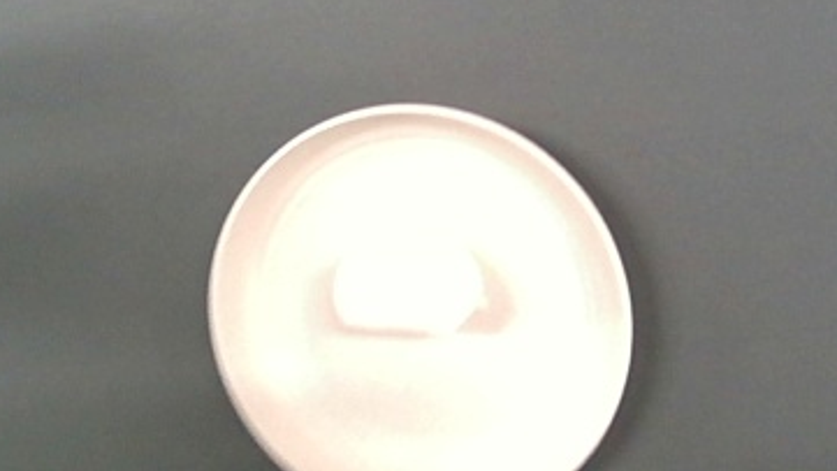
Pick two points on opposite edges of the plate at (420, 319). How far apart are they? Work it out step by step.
Real span ≈ 19.3 cm
Edge pixels: (209, 316), (631, 316)
Span in the image = 631 - 209 = 422 px
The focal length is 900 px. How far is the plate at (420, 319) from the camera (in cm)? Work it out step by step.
Depth = focal length * real span / span in the image = 900 * 19.3 / 422 = 41.2 cm
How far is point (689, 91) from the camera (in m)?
0.387
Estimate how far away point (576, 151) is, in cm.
40.1
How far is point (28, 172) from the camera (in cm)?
45.2
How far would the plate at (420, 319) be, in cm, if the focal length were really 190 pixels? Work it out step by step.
Depth = focal length * real span / span in the image = 190 * 19.3 / 422 = 8.7 cm
